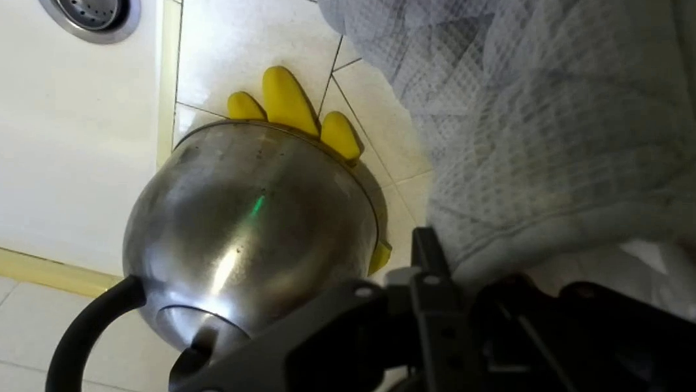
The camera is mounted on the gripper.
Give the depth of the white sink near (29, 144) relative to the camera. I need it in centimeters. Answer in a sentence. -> The white sink near (29, 144) has a depth from the camera of 44.2cm.
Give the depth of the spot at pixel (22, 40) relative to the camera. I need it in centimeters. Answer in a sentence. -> The spot at pixel (22, 40) has a depth from the camera of 37.9cm.
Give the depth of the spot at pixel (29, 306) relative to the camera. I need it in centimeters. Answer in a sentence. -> The spot at pixel (29, 306) has a depth from the camera of 51.9cm.
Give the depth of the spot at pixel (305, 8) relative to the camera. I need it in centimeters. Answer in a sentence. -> The spot at pixel (305, 8) has a depth from the camera of 31.3cm.
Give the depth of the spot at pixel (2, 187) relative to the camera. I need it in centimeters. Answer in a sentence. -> The spot at pixel (2, 187) has a depth from the camera of 47.8cm.
